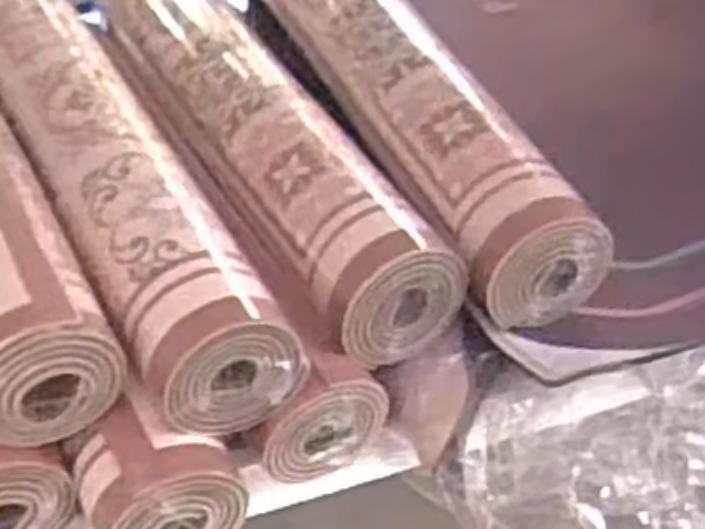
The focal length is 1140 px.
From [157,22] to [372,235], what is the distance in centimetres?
31.5

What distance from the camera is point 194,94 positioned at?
88.8 cm

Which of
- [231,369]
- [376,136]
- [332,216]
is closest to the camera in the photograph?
[231,369]

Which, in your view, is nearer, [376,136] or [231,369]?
[231,369]

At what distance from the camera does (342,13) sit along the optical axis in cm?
93.5

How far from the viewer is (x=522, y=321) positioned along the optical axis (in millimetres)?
757

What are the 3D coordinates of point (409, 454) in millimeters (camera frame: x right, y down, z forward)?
(39, 130, 774)

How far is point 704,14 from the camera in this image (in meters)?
1.04

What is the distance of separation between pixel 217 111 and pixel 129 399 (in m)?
0.27

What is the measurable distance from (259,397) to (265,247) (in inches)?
5.53

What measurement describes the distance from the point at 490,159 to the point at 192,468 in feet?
0.94

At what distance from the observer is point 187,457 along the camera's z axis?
2.201 feet

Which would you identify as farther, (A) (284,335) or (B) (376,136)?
(B) (376,136)

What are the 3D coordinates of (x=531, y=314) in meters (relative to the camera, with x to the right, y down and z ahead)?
(0.118, 0.034, 0.757)

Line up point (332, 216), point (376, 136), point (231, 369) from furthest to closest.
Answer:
point (376, 136) → point (332, 216) → point (231, 369)

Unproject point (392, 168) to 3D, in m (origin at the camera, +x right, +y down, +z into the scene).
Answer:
(0.029, -0.070, 0.847)

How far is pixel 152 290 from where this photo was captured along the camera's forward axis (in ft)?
2.22

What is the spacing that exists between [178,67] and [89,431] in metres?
0.34

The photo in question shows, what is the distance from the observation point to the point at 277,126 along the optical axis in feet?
2.69

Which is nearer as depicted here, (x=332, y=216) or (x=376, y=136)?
(x=332, y=216)

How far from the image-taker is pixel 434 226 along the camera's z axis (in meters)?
0.79

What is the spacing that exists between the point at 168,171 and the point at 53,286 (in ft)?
0.52

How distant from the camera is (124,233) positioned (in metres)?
0.70
